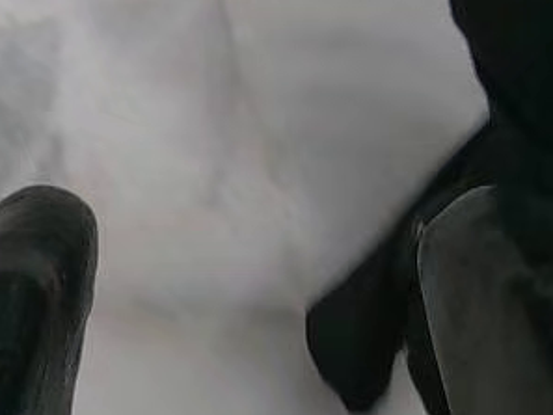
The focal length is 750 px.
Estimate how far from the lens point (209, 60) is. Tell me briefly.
Point (209, 60) appears at a camera distance of 0.778 meters.

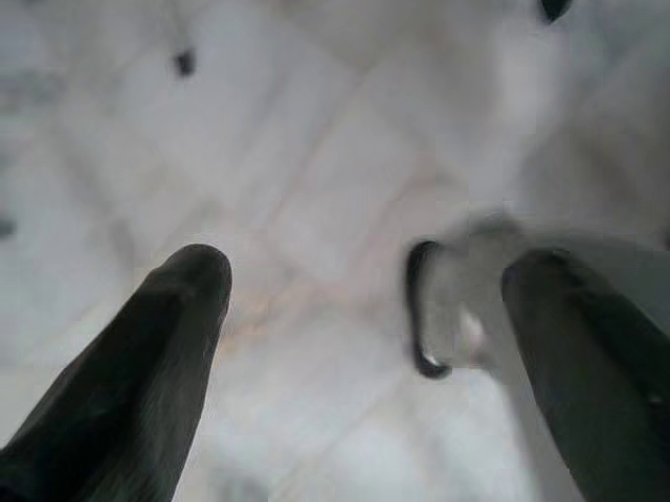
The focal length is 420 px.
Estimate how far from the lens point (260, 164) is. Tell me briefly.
Point (260, 164) appears at a camera distance of 0.625 meters.

